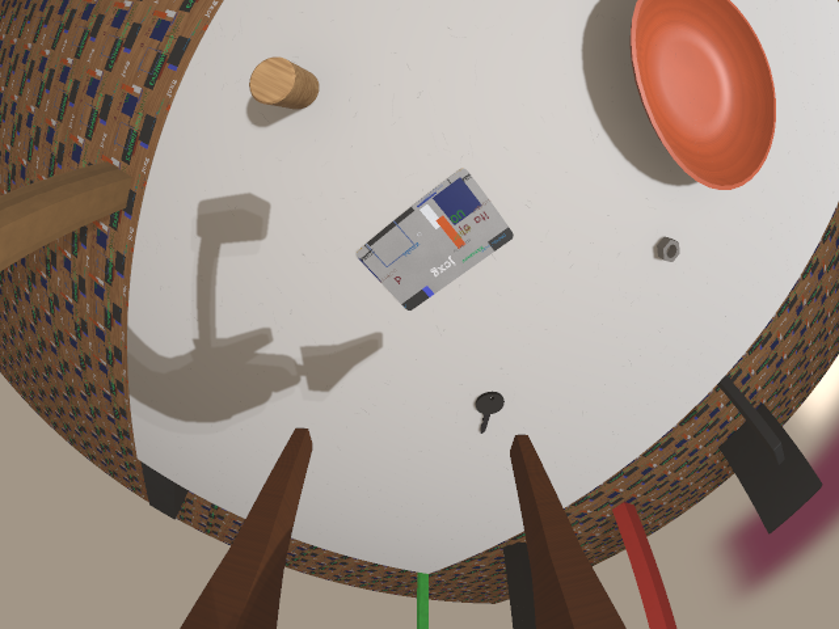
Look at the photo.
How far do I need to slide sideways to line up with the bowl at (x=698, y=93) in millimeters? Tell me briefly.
Something like 193 mm to the right.
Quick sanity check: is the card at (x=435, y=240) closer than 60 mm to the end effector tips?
no
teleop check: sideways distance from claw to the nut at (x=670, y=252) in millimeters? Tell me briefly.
Best guess: 188 mm to the right.
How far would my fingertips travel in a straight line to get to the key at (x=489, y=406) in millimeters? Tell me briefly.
I estimate 165 mm.
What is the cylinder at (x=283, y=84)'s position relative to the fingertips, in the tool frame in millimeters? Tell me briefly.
60 mm to the left, 131 mm up and 78 mm forward.
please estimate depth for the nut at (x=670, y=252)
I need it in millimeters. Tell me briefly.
About 195 mm.
